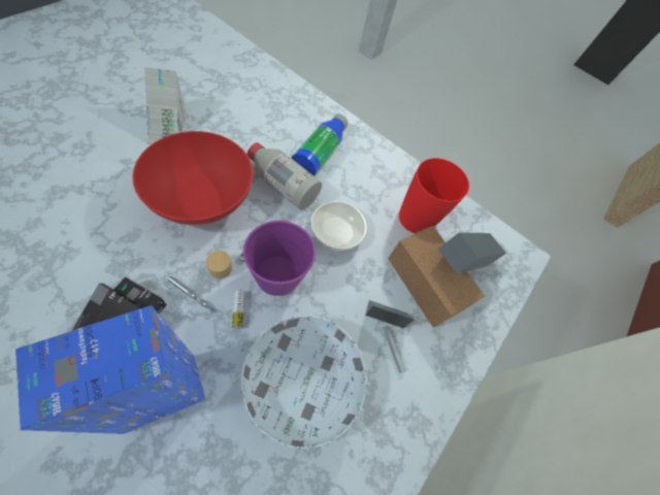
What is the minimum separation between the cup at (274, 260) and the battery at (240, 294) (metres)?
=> 0.02 m
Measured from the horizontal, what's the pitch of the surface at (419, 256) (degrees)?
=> 1°
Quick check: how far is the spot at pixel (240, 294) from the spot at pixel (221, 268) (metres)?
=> 0.04 m
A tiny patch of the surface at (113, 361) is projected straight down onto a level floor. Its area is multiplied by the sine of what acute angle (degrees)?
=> 90°
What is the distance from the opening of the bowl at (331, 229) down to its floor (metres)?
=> 0.02 m
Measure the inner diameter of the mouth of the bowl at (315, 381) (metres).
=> 0.14 m
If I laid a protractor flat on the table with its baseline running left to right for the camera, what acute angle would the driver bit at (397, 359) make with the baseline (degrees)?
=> 73°
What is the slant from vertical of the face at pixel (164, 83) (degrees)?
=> 45°
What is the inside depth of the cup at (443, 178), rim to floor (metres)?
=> 0.10 m
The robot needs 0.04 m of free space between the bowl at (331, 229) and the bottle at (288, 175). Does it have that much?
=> no
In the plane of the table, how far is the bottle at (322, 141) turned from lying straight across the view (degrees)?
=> 61°
